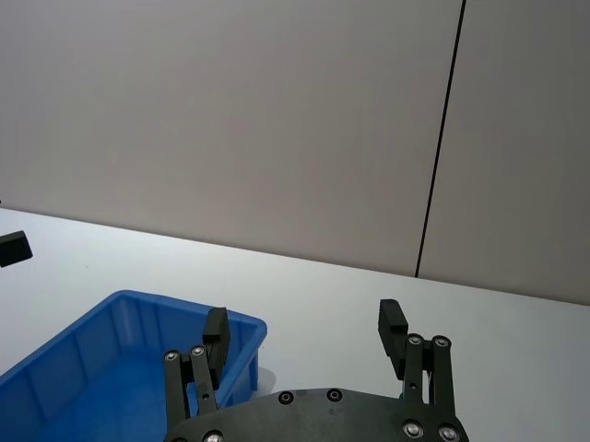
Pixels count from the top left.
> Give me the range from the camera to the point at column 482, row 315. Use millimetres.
Roughly 479 millimetres.
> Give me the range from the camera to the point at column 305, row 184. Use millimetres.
Roughly 571 millimetres.
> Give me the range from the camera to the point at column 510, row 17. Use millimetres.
Roughly 415 millimetres.
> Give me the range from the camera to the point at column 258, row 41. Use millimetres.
Roughly 517 millimetres.
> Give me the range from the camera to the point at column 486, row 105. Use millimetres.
Roughly 454 millimetres.
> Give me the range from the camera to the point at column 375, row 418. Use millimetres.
Roughly 94 millimetres.
